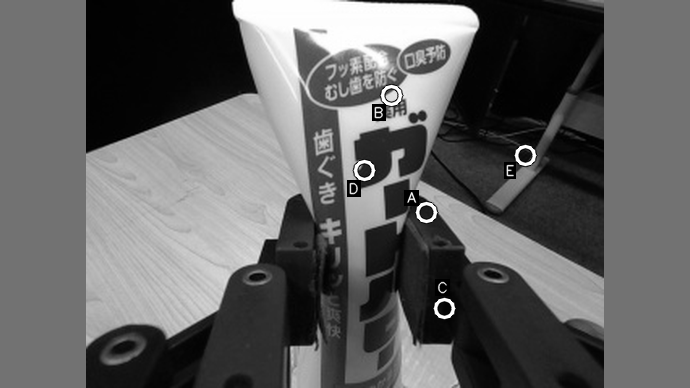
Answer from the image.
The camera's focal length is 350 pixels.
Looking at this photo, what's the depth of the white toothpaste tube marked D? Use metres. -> 0.076
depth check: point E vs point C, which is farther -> point E
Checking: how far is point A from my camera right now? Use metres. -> 0.087
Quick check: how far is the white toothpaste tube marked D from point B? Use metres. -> 0.016
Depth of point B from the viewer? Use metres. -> 0.071
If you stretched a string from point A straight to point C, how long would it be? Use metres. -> 0.023
